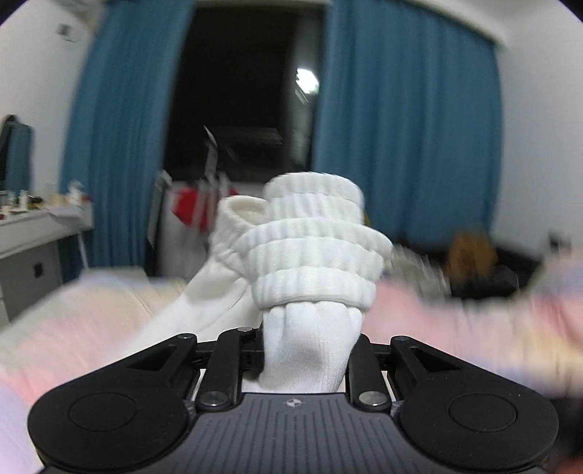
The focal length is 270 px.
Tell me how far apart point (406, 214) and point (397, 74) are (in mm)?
972

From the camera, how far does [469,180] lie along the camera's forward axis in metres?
1.618

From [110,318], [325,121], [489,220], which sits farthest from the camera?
[489,220]

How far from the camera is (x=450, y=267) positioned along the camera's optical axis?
1521 mm

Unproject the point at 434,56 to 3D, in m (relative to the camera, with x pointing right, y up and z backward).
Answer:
(1.018, 1.430, -1.384)

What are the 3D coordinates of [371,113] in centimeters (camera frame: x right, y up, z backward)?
(49.3, 89.2, -151.0)

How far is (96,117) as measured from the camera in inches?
57.49

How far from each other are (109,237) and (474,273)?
8.108ft

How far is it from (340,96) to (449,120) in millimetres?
810

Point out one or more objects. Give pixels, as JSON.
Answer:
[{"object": "dark window", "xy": [248, 91]}, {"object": "white desk", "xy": [33, 233]}, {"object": "white garment", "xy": [313, 255]}]

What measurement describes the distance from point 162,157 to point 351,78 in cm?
135.3

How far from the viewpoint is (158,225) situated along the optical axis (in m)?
1.188

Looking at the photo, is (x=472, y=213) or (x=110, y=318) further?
(x=472, y=213)

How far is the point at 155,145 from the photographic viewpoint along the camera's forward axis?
60.26 inches

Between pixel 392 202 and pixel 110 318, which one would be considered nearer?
pixel 110 318

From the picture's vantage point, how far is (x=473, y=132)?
5.039 feet

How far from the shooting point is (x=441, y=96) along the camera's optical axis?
1476 millimetres

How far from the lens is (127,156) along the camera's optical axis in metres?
1.522
